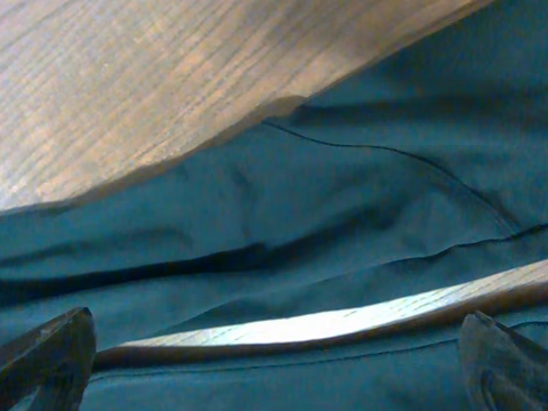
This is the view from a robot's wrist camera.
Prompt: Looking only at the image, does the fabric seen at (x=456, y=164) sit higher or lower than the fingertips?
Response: higher

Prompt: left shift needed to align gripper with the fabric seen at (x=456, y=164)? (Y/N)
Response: N

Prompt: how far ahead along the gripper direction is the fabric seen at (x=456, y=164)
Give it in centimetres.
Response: 11.0 centimetres

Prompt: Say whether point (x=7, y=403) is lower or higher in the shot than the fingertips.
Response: lower

